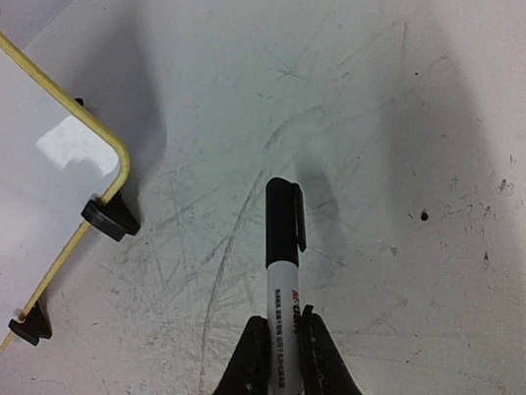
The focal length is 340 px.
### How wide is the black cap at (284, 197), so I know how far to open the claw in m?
0.015 m.

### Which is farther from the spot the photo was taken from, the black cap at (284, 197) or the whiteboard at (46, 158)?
The whiteboard.

